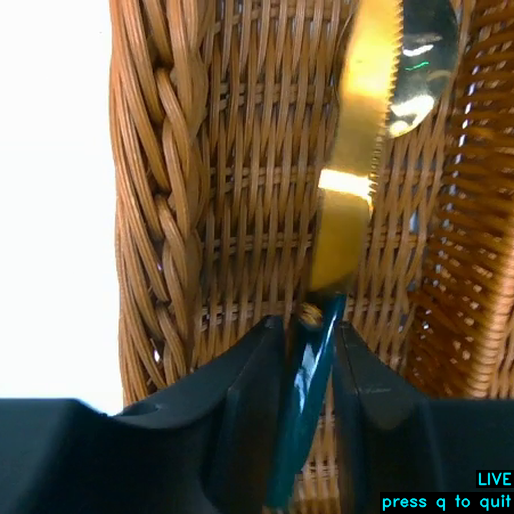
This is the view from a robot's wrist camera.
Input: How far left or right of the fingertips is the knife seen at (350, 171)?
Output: Right by 1.4 centimetres.
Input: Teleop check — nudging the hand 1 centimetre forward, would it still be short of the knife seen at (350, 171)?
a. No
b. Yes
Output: b
